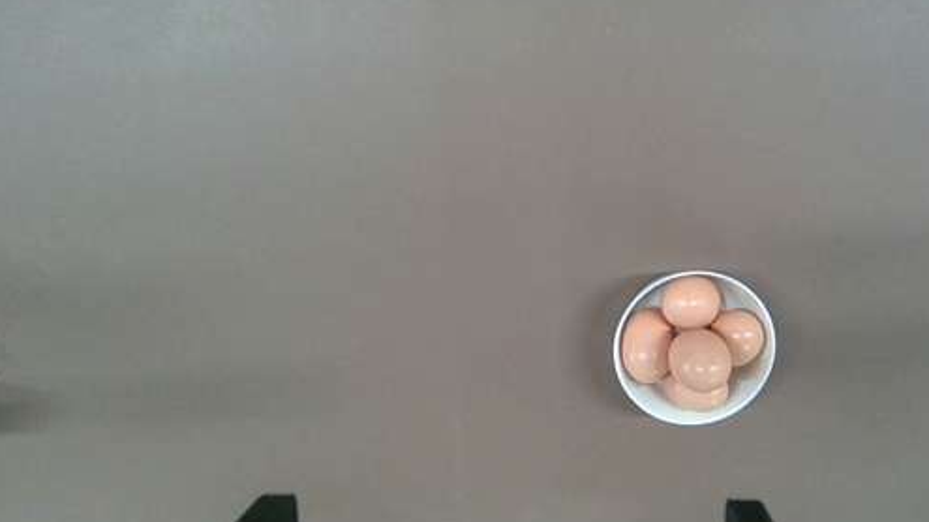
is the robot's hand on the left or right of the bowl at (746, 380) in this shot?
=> left
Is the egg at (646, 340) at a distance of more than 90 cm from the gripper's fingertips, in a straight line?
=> nope
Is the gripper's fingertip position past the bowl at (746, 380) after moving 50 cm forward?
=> yep
